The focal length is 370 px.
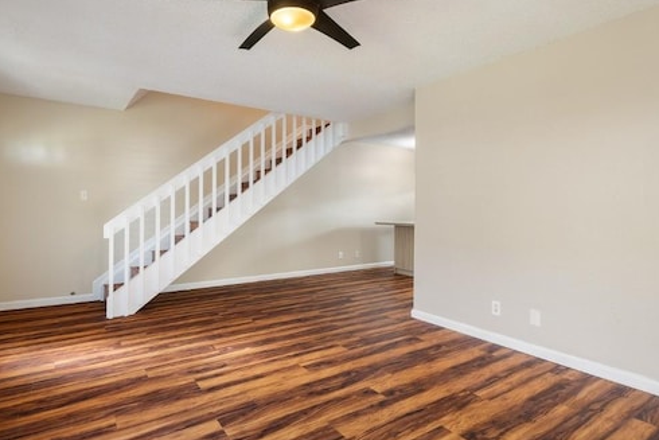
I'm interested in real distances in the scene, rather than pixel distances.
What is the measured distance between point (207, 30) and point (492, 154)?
2494 mm

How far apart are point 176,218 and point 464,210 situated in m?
3.63

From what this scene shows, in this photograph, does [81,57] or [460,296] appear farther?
[460,296]

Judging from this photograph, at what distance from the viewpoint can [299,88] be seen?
381cm

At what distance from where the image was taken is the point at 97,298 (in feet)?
14.5

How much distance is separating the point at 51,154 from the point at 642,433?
560 cm

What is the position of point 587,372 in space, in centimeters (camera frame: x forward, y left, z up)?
(278, -178, -106)

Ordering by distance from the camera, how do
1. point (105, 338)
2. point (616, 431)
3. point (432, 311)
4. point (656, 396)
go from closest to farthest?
point (616, 431) < point (656, 396) < point (105, 338) < point (432, 311)

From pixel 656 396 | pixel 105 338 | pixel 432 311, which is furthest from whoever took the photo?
pixel 432 311

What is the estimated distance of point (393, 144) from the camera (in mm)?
6589

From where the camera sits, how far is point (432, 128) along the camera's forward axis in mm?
3755

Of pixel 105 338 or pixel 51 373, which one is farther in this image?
pixel 105 338

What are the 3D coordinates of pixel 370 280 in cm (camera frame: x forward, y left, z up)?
(588, -61, -94)

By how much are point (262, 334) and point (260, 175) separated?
251cm

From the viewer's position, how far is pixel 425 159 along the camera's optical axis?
3.82 meters

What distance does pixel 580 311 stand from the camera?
2.84 m

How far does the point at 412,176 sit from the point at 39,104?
612 centimetres

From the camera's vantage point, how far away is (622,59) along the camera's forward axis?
2.60 meters

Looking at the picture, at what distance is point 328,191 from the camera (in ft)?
21.1

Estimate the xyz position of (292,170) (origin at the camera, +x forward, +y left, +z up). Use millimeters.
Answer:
(5319, 554, 721)

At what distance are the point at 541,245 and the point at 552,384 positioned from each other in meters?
0.99

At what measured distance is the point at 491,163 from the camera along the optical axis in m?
3.31
